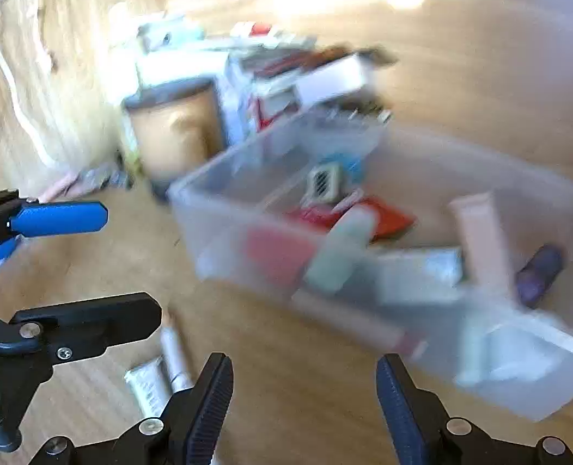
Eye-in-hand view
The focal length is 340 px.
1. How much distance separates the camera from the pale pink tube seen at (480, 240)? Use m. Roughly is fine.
I'd estimate 0.20 metres.
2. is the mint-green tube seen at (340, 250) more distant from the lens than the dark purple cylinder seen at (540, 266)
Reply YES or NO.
NO
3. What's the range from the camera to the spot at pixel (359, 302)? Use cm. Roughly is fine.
Somewhere near 16 centimetres.
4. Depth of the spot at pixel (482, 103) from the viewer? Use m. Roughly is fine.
Roughly 0.29 metres.
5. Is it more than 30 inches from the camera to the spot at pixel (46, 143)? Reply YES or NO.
NO
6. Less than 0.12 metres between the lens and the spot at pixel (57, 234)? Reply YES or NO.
NO
